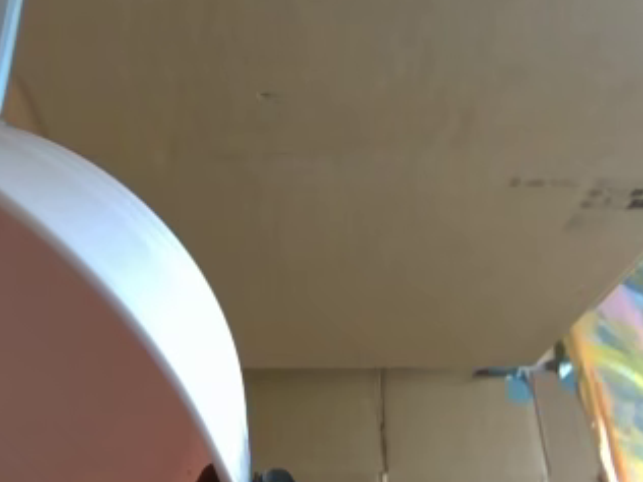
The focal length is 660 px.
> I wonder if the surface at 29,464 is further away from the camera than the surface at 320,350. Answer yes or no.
no
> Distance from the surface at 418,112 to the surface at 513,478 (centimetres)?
90.9 centimeters
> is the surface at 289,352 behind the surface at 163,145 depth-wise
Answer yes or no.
yes
